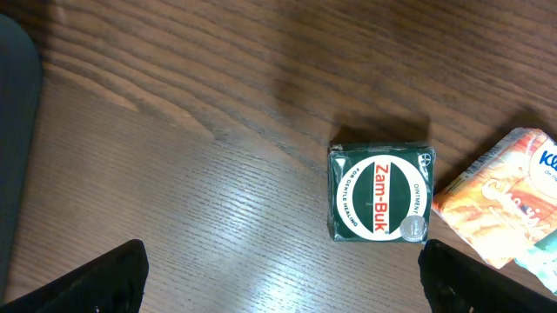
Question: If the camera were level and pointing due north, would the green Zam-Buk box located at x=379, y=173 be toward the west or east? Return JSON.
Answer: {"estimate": "east"}

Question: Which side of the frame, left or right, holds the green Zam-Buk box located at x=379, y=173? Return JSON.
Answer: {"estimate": "right"}

